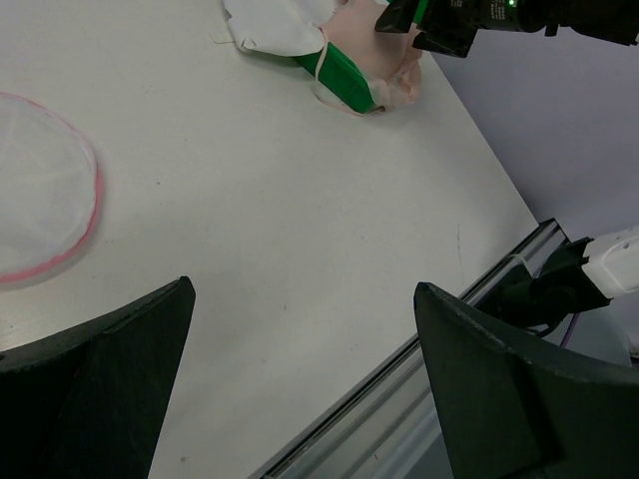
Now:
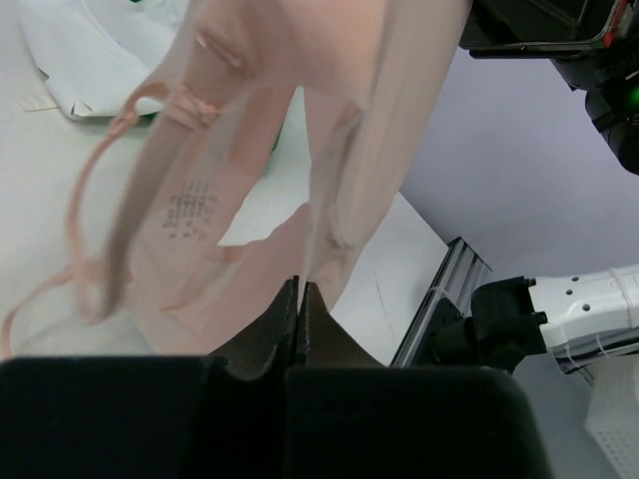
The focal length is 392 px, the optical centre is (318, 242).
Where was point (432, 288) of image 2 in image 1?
[512, 255]
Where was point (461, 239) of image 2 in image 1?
[555, 221]
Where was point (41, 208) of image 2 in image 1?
[214, 111]
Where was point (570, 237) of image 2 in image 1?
out of view
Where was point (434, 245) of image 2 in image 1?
[524, 218]
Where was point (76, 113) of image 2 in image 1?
[245, 46]
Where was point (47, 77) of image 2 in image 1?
[230, 16]
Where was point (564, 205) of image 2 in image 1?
out of view
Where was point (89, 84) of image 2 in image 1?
[259, 24]
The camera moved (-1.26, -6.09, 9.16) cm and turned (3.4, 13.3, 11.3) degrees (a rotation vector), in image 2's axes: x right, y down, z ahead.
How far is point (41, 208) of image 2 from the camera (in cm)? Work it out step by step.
In image 1: (214, 111)
Lens distortion: small
Corrected for the turn = (214, 111) rotated by (-3.4, -13.3, -11.3) degrees = (87, 158)
Parallax in y = 158 - 208 = -50 px
Pixels from centre = 158 - 242 = -84 px
Depth = (focal length * move down - pixels from centre * move ahead) / parallax = (392 * (-6.09) - (-84) * 9.16) / (-50) = (-2387.28 - (-769.44)) / (-50) = -1617.84 / (-50) = 32.4 cm
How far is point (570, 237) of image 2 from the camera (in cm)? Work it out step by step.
In image 1: out of view, so can't triangulate
Estimated depth: about 65.3 cm
